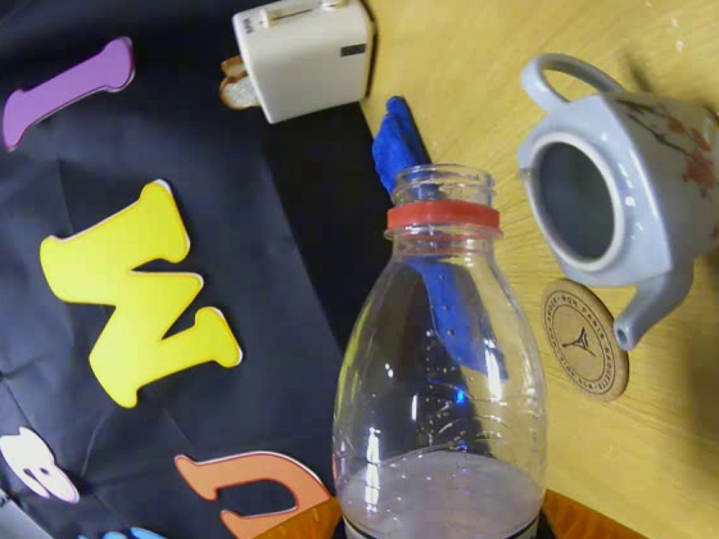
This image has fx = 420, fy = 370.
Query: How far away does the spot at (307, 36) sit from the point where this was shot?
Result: approx. 374 millimetres
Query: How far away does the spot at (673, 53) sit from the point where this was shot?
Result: approx. 113 millimetres
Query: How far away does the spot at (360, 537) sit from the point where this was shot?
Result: approx. 81 millimetres
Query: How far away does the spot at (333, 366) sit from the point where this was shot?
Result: approx. 595 millimetres
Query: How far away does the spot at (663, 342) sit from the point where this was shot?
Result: approx. 184 millimetres
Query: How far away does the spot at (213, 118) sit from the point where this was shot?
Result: approx. 584 millimetres
